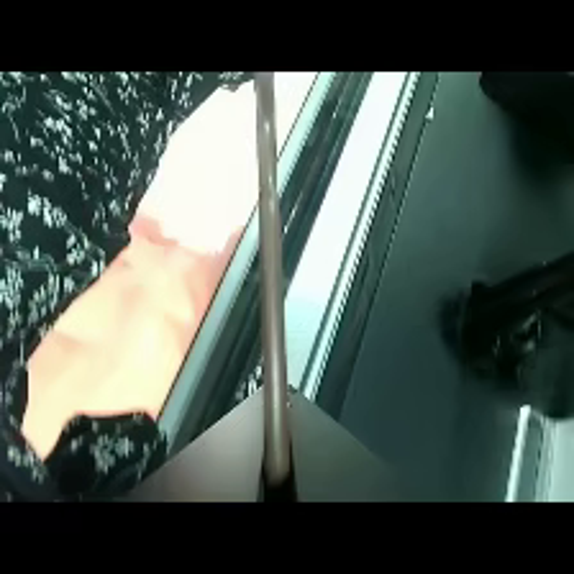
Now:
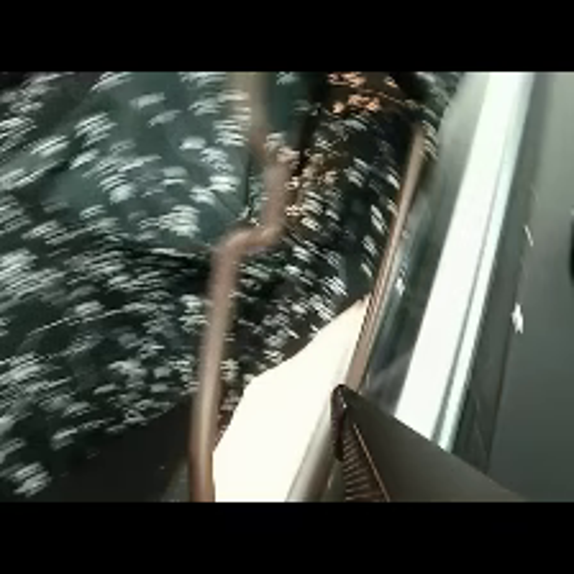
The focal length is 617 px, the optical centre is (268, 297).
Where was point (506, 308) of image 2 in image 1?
[421, 111]
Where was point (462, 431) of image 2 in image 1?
[381, 205]
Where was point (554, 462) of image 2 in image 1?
[456, 225]
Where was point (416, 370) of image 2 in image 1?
[342, 159]
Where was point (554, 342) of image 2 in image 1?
[462, 136]
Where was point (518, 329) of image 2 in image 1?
[430, 126]
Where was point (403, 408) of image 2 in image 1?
[331, 188]
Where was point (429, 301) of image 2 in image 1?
[353, 106]
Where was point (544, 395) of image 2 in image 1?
[450, 177]
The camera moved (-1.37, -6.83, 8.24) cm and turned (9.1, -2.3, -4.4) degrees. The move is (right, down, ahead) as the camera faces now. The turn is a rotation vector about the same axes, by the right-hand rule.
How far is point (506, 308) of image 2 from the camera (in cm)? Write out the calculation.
Same point in image 1: (421, 111)
Lens distortion: small
With the camera's turn undone = (421, 111) rotated by (-9.1, 2.3, 4.4) degrees = (452, 225)
Shift in y = 225 - 308 = -83 px
Pixels from centre = 225 - 297 = -72 px
Depth = (focal length · move down - pixels from centre · move ahead) / shift = (617 · (-6.83) - (-72) · 8.24) / (-83) = (-4214.11 - (-593.28)) / (-83) = -3620.83 / (-83) = 43.6 cm
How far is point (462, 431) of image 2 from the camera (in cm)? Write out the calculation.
Same point in image 1: (381, 205)
Lens distortion: small
With the camera's turn undone = (381, 205) rotated by (-9.1, 2.3, 4.4) degrees = (409, 313)
Shift in y = 313 - 431 = -118 px
Pixels from centre = 313 - 297 = 16 px
Depth = (focal length · move down - pixels from centre · move ahead) / shift = (617 · (-6.83) - 16 · 8.24) / (-118) = (-4214.11 - 131.84) / (-118) = -4345.95 / (-118) = 36.8 cm
